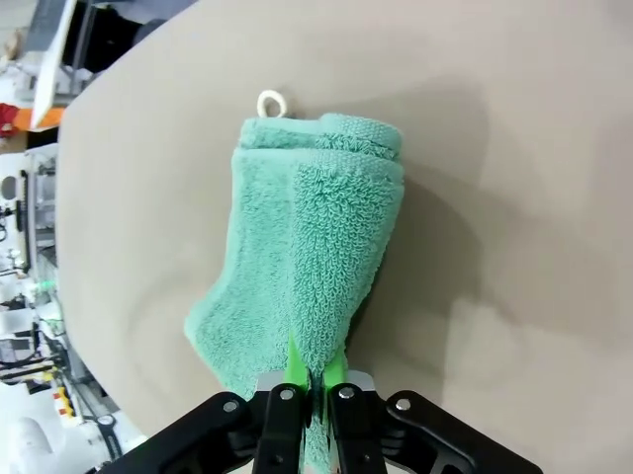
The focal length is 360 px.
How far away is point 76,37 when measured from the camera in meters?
1.109

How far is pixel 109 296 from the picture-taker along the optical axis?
48.9 centimetres

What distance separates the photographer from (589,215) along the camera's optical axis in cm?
12.6

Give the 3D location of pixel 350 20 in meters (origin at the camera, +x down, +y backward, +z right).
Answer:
(-0.139, -0.191, 0.020)

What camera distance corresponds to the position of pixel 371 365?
20.6 cm

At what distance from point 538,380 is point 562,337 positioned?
0.026m

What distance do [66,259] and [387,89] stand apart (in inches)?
31.80

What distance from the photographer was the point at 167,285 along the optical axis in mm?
352

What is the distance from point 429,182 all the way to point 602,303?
0.347ft

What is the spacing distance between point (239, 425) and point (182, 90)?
12.52 inches

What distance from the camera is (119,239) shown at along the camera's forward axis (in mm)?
437

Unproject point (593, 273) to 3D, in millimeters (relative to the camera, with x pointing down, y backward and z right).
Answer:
(13, -127, 124)

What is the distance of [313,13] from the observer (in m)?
0.208

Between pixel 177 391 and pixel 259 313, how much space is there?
26.8cm

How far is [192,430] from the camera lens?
0.278ft

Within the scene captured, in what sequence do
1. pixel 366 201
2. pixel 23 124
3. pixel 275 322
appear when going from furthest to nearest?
pixel 23 124, pixel 275 322, pixel 366 201

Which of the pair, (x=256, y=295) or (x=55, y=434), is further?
(x=55, y=434)

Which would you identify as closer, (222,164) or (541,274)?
(541,274)

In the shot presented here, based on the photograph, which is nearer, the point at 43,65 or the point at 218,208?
the point at 218,208

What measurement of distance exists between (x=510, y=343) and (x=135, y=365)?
48.6cm

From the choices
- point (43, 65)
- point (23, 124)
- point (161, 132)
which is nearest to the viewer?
point (161, 132)

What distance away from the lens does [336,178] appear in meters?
0.119

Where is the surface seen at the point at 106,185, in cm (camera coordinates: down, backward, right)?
(-8.7, -46.0, -31.3)
